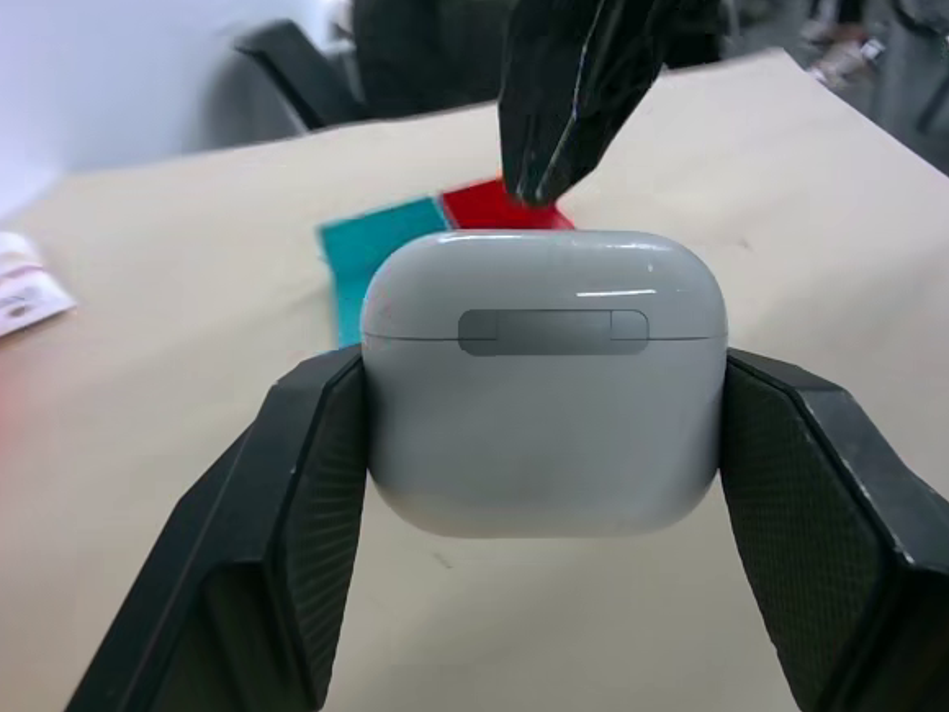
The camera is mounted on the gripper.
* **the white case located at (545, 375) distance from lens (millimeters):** 88
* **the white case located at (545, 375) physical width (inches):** 2
